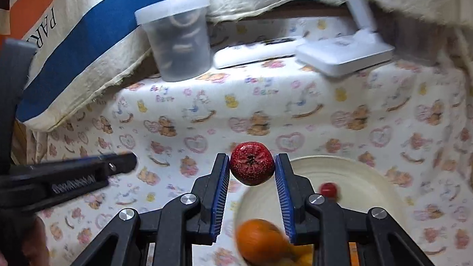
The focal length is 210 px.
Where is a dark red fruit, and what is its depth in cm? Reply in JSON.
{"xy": [251, 162], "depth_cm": 11.6}
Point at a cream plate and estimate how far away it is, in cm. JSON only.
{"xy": [362, 190], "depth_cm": 22.2}
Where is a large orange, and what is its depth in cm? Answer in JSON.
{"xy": [260, 242], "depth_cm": 15.6}
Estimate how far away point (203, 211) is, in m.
0.073
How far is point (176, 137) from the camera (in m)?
0.287
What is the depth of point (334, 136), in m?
0.259
